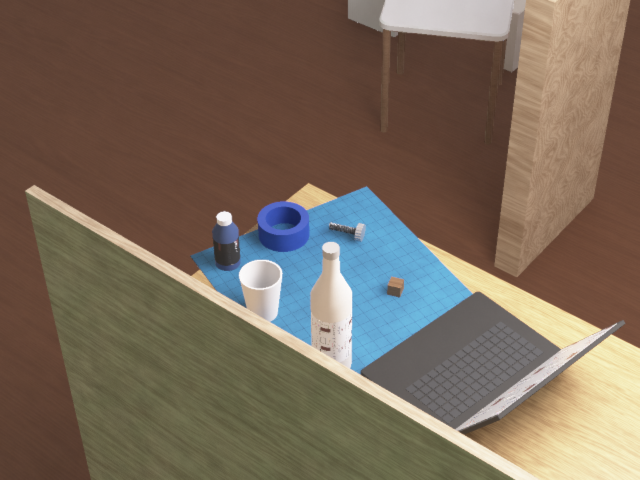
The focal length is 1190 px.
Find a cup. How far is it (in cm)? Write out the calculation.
Pixel: (261, 287)
Opposite edges: (242, 288), (279, 292)
Size in the image = √((279 − 242)² + (292 − 288)²) = 37 px
True size ≈ 7.2 cm
Depth = focal length × true size / size in the image = 1190 × 7.2 / 37 = 231.6 cm
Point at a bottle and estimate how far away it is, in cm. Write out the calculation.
Pixel: (332, 309)
Opposite edges: (311, 305), (351, 305)
Size in the image = 351 − 311 = 40 px
True size ≈ 7.2 cm
Depth = focal length × true size / size in the image = 1190 × 7.2 / 40 = 214.2 cm
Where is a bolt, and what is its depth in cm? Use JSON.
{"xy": [350, 230], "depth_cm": 254.8}
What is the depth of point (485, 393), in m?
2.217
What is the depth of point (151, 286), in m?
1.893
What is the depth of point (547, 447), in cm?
214.0
